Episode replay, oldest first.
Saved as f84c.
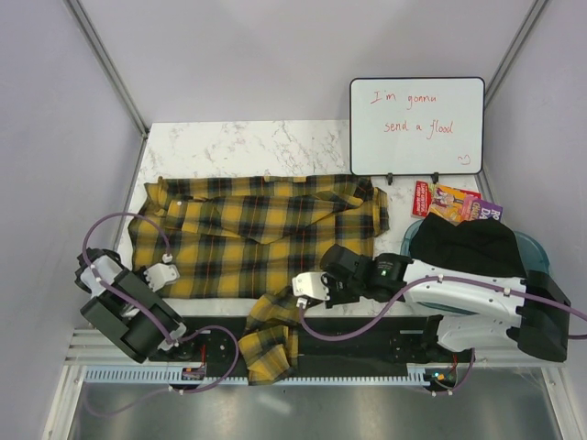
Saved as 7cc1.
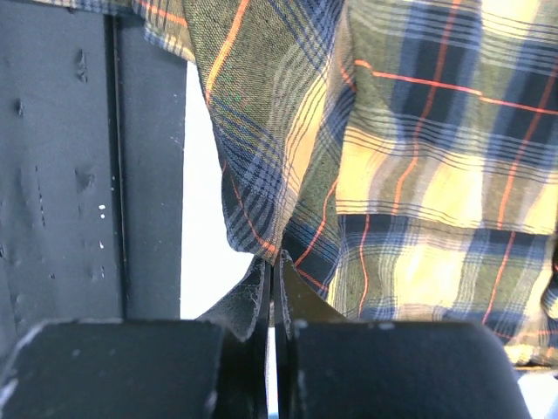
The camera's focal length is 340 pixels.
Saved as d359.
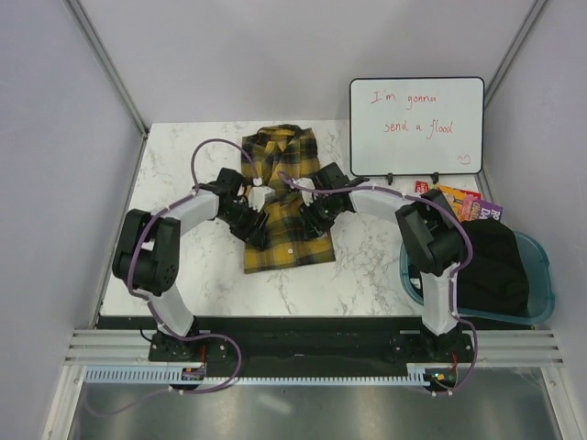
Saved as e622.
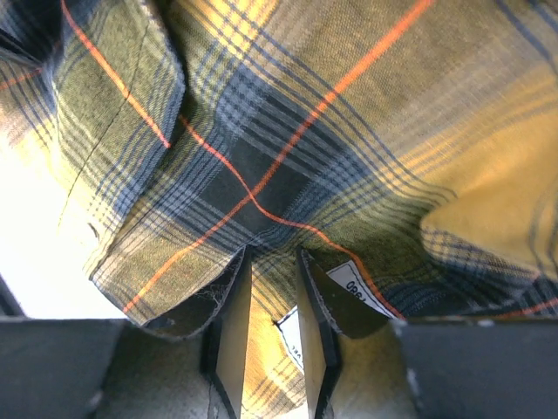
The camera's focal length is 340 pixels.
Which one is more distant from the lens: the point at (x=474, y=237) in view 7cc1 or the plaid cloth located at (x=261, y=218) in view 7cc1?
point at (x=474, y=237) in view 7cc1

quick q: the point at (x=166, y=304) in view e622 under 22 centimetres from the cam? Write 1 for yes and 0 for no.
1

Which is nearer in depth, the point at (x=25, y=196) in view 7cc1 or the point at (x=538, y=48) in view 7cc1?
point at (x=25, y=196) in view 7cc1

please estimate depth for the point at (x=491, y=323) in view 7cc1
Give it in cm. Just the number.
30.2

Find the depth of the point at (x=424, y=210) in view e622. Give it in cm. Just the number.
11.1

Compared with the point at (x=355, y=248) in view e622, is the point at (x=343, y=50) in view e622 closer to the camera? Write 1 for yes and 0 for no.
1

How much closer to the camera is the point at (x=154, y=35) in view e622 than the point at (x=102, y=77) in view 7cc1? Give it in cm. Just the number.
5.6

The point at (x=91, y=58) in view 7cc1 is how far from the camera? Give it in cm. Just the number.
16.9

